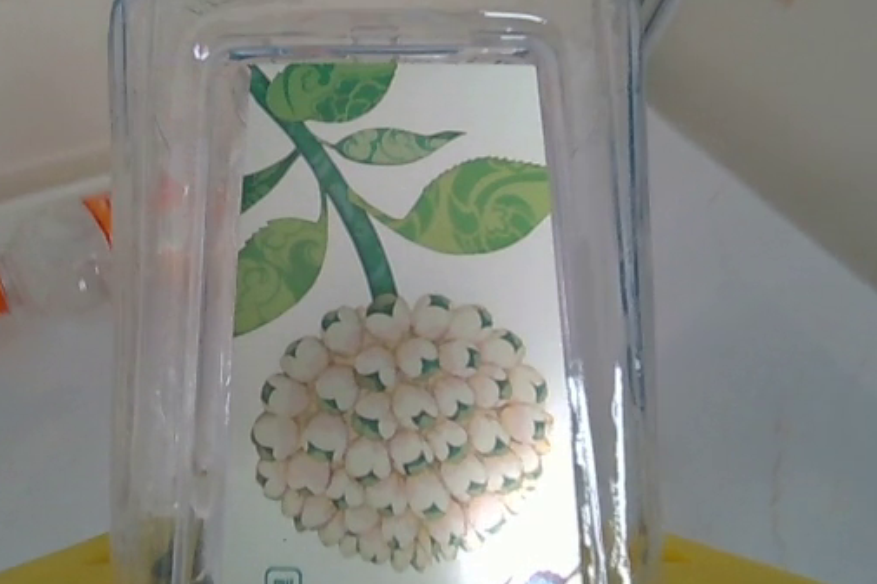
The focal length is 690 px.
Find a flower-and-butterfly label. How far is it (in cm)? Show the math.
Location: (398, 581)
Edge pixels: (231, 391), (563, 391)
Apparent span = 563 - 231 = 332 px
Actual span ≈ 2.8 cm
Depth = focal length · actual span / apparent span = 690 · 2.8 / 332 = 5.8 cm
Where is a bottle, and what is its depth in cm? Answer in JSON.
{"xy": [51, 268], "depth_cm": 34.5}
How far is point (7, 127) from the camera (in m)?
0.395
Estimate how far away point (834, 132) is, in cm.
59.8
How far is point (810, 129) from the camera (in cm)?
61.2
